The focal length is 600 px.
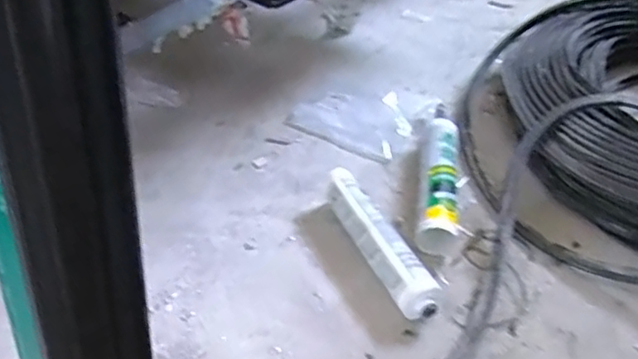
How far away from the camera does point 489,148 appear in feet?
2.827

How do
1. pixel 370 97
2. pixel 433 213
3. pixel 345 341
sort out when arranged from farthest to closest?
pixel 370 97 → pixel 433 213 → pixel 345 341

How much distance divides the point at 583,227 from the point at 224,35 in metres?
0.769

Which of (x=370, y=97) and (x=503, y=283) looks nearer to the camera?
(x=503, y=283)

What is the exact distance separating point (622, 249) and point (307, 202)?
1.285 ft

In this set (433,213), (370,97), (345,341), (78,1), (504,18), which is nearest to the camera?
(78,1)

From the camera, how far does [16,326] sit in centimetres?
34.3

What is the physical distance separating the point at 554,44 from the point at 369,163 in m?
0.364

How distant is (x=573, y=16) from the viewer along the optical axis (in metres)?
0.979

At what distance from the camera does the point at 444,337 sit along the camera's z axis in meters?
0.645

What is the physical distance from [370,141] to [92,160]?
0.619 meters

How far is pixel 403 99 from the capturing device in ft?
3.108

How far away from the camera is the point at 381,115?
91.9 centimetres

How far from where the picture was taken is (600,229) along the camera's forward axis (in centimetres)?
73.0

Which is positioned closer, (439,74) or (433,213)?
(433,213)

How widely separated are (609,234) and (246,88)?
594 mm

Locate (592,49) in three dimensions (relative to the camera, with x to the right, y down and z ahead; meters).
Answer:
(0.442, -0.211, 0.972)

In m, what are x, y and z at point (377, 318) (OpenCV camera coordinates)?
(0.064, 0.153, 0.662)

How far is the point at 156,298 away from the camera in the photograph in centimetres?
70.1

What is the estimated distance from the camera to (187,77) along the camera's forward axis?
1.235 m

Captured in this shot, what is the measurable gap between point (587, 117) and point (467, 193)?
0.178 m

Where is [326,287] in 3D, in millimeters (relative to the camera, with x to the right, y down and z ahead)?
(8, 126, 702)
